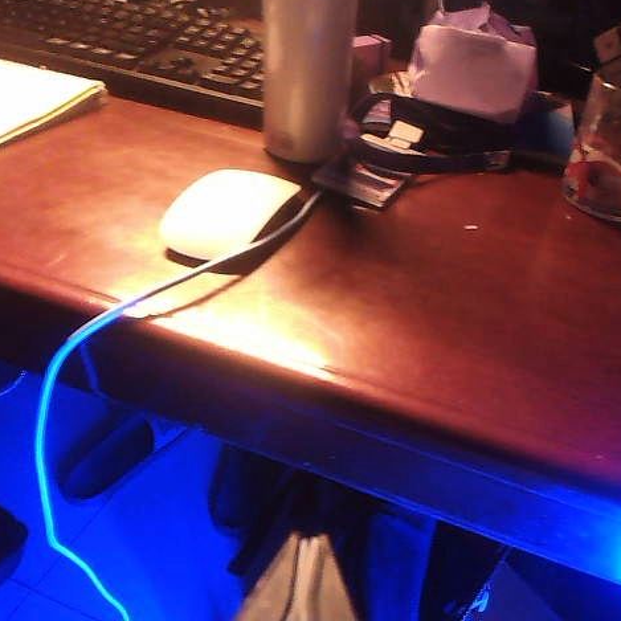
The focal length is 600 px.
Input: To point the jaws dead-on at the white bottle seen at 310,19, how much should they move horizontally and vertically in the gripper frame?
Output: 0.033 m to the left and 0.050 m up
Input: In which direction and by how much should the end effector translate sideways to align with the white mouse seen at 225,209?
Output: 0.081 m to the left
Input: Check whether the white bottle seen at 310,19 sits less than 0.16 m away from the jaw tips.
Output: nope
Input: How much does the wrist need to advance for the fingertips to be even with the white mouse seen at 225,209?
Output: approximately 0.288 m
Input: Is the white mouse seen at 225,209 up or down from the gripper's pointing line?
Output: down
